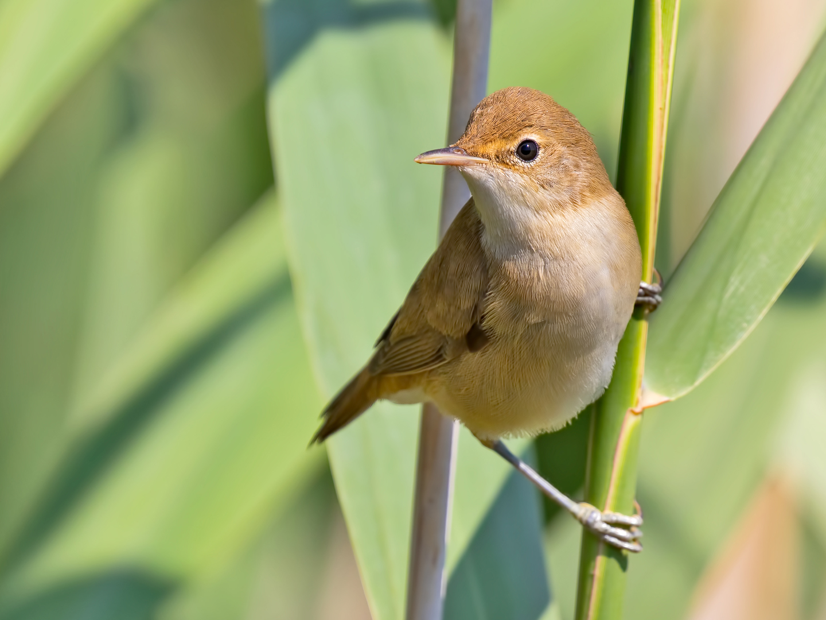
### How wide does the hand have to open to take the bird @ x=515, y=293?
0.042m

### From where this photo was taken, how far away is the bird @ x=515, y=293?
0.258m

